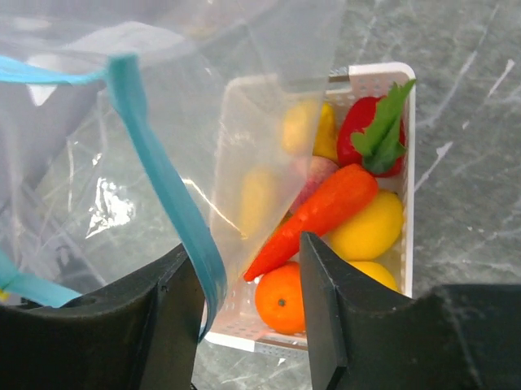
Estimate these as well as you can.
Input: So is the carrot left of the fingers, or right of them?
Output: Right.
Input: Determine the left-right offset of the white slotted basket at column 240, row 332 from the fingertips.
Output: Left: 1.0 inches.
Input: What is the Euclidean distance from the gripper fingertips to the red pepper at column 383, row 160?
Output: 8.6 inches.
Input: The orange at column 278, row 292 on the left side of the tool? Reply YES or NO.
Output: NO.
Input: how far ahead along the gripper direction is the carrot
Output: 5.3 inches.
